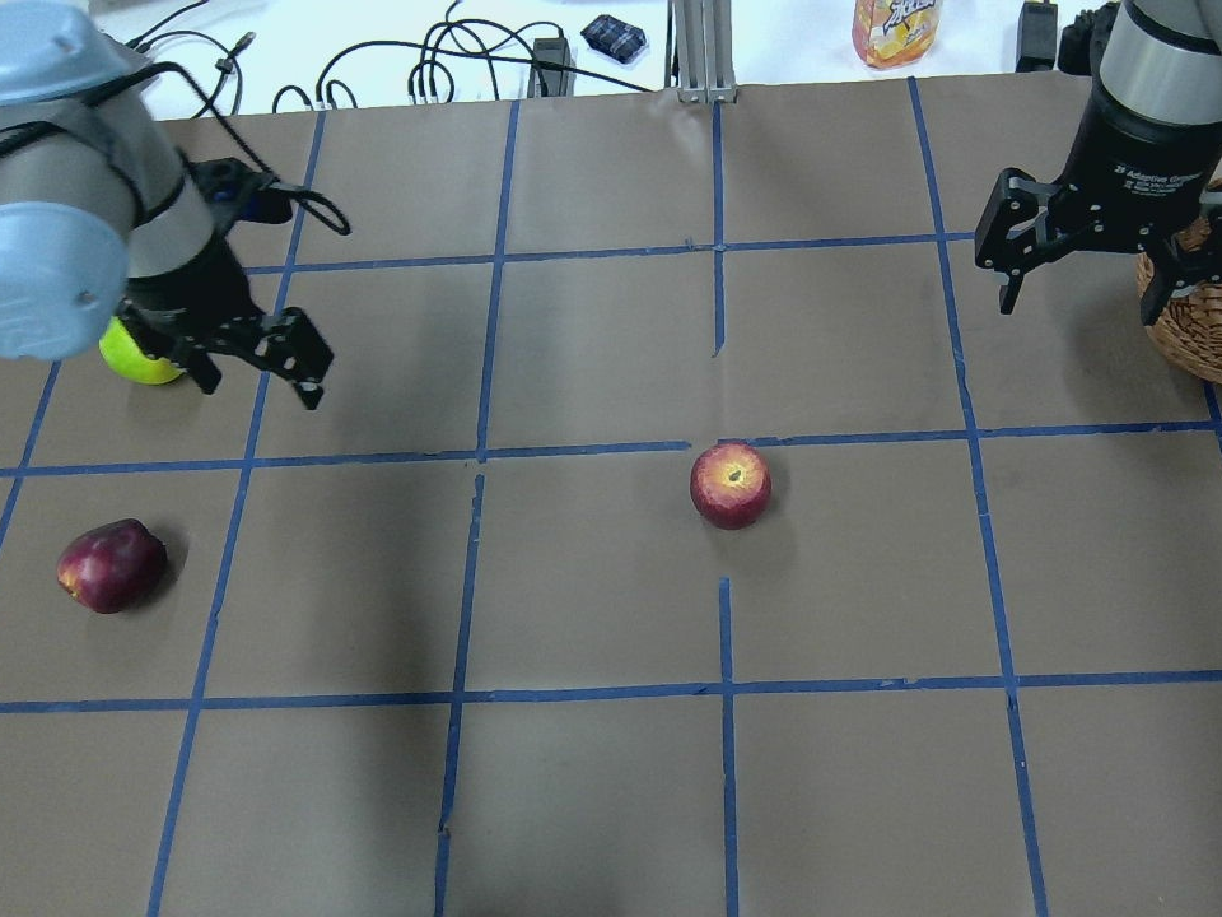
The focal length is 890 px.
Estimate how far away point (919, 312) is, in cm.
93.7
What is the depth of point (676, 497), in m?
0.864
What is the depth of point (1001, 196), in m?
0.535
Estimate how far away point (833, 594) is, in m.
0.814
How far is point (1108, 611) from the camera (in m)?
0.797
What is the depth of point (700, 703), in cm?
77.8
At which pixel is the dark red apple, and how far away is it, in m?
(115, 567), 0.795 m
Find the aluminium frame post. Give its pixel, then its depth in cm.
(705, 70), 102.4 cm
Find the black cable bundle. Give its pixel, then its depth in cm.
(485, 42), 122.1 cm
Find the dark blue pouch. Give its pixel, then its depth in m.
(624, 42), 1.204 m
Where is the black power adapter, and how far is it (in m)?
(541, 82), 1.159 m
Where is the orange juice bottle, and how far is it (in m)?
(885, 33), 1.141 m
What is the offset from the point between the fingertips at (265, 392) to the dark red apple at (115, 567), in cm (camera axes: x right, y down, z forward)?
-16.2, 15.2, 5.7
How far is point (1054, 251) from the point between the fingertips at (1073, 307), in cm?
7.5
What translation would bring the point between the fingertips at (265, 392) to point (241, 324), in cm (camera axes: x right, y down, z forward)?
3.0, -4.3, -9.6
